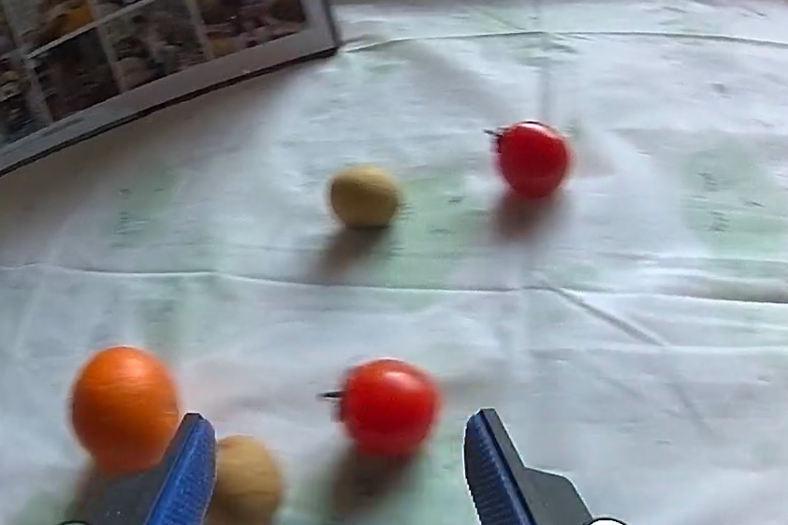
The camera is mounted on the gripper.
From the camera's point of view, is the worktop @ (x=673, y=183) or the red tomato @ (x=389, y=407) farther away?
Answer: worktop
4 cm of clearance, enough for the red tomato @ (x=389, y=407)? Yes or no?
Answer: Yes
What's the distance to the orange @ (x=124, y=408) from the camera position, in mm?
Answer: 156
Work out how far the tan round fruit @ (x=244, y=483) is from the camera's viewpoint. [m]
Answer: 0.140
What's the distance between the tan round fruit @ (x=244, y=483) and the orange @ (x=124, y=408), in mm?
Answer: 44
